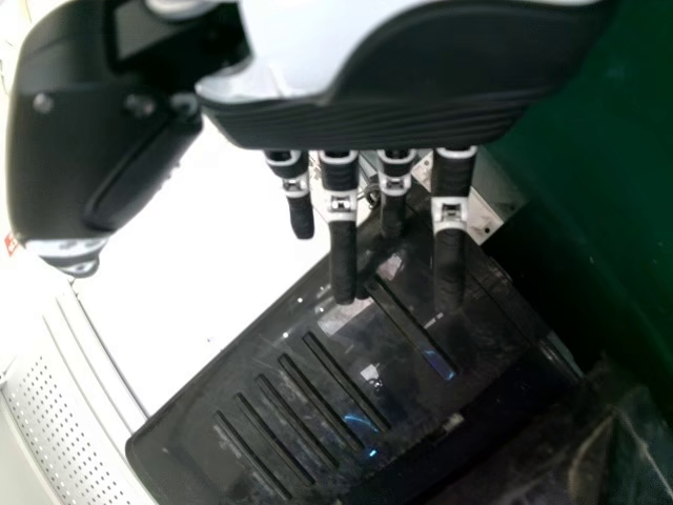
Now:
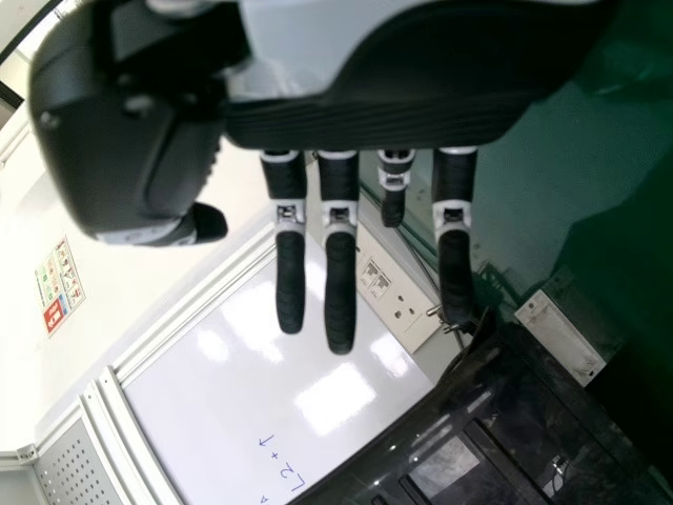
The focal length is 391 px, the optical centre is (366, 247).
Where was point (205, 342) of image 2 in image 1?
[152, 246]
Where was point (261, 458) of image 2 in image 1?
[206, 354]
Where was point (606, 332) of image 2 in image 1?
[503, 192]
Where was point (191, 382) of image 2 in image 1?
[141, 286]
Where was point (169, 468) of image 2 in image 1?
[124, 373]
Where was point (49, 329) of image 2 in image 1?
[10, 252]
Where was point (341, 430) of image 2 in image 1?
hidden
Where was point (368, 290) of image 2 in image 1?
hidden
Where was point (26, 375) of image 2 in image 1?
out of view
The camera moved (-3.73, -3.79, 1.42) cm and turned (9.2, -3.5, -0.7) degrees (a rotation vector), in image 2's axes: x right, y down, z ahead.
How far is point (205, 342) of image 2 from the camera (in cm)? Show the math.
Match in image 1: (152, 246)
Lens distortion: too large to triangulate
Depth by eye ≈ 36.2 cm
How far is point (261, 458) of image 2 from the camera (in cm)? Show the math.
Match in image 1: (206, 354)
Lens distortion: too large to triangulate
Depth by eye ≈ 32.6 cm
